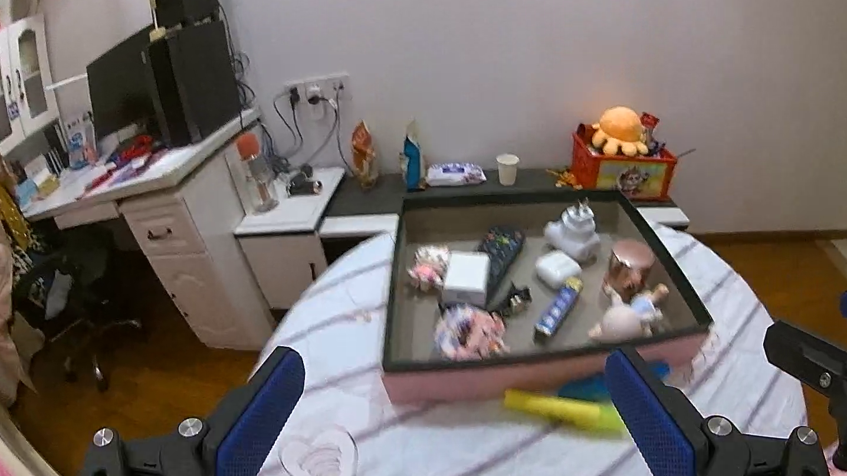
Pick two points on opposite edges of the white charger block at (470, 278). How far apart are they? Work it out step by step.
Physical size ≈ 3.9 cm
Endpoints: (444, 277), (486, 280)
Size in the image = √((486 - 444)² + (280 - 277)²) = 42 px
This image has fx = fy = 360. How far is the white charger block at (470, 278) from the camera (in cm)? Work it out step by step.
Distance = focal length · physical size / size in the image = 360 · 3.9 / 42 = 33.4 cm
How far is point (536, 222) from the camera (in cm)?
45.6
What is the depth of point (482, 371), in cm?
25.6
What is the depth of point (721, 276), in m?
0.368
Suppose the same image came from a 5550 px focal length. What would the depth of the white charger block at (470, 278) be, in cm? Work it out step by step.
Distance = focal length · physical size / size in the image = 5550 · 3.9 / 42 = 515.4 cm
